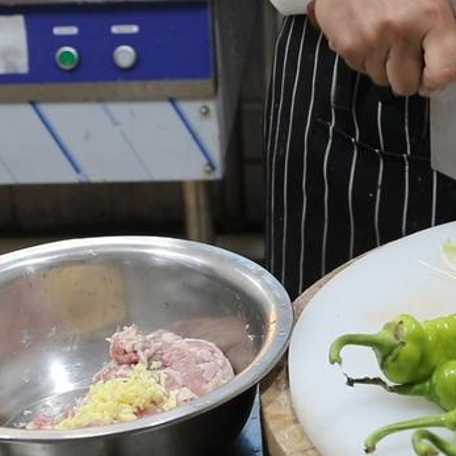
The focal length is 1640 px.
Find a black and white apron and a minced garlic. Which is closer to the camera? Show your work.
Black and white apron: at (379, 150), depth: about 155.7 cm
Minced garlic: at (121, 400), depth: about 118.6 cm
Depths: 118.6 < 155.7
Closer to the camera: minced garlic
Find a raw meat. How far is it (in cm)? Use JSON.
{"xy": [163, 359], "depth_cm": 125.6}
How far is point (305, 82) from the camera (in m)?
1.594
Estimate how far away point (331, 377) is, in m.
1.219
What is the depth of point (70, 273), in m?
1.315
